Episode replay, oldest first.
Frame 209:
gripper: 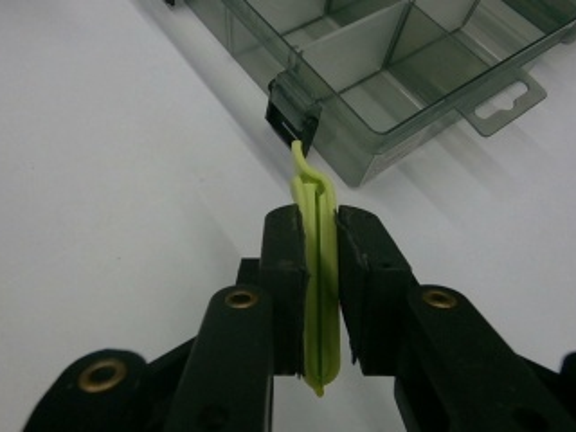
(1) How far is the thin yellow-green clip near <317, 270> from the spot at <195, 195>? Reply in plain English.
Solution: They're about 9.3 cm apart.
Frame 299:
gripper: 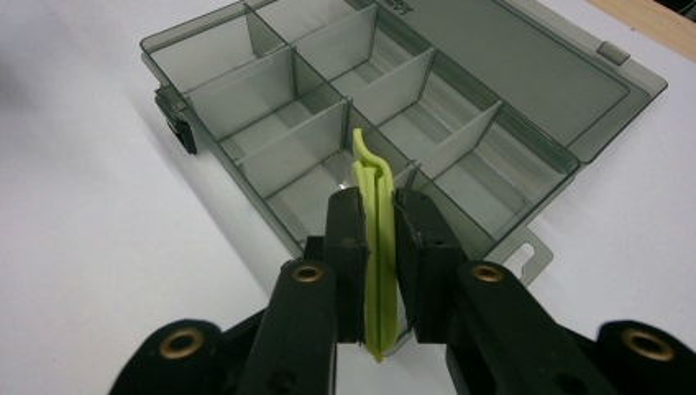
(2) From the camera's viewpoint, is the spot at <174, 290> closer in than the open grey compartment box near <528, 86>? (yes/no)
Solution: yes
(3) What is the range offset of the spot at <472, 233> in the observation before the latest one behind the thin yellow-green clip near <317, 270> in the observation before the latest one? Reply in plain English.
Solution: Approximately 8.2 cm.
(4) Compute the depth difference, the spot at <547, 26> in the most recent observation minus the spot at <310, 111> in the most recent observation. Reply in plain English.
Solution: 5.3 cm behind.
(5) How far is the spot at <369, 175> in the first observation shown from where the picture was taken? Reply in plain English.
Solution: Maybe 16.5 cm.
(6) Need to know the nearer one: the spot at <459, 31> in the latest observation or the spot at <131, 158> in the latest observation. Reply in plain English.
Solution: The spot at <131, 158> in the latest observation is closer.
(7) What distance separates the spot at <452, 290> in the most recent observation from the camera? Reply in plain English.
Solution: Roughly 6.9 cm.
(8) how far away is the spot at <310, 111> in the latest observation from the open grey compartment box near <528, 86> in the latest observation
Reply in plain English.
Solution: They're about 15.0 cm apart.
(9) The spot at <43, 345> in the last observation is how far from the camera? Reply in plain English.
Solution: Close to 15.4 cm.
